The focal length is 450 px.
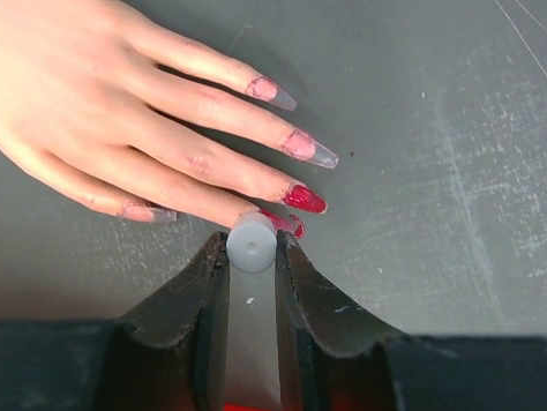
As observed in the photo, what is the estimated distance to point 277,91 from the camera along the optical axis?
0.182 meters

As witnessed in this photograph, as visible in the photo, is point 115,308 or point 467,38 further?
point 115,308

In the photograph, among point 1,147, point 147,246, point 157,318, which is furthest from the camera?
point 147,246

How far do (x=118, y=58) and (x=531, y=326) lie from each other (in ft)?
0.702

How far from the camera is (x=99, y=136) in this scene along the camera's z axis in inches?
6.87

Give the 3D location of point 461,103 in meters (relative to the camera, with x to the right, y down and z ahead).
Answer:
(0.080, -0.044, 0.195)

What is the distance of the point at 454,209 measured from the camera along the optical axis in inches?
8.05

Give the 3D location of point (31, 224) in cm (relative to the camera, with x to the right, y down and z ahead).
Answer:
(-12.3, 1.0, 22.3)

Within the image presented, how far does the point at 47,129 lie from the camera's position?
6.85 inches

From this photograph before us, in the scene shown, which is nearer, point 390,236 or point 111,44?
point 111,44

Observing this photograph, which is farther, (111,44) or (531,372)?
(111,44)

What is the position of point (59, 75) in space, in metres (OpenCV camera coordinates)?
(-0.082, -0.050, 0.166)

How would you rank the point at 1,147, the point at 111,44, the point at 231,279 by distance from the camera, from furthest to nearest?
the point at 1,147 → the point at 111,44 → the point at 231,279

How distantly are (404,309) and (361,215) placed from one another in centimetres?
5.0

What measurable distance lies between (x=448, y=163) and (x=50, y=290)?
204 mm

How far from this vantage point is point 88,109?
6.66 inches

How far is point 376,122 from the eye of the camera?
0.653 ft

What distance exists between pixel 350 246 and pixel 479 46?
0.102 metres

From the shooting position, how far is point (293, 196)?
0.644ft

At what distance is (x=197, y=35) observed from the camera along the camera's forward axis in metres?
0.197

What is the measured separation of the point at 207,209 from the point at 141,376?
6.35 inches

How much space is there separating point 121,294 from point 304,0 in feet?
0.541

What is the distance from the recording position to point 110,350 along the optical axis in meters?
0.033
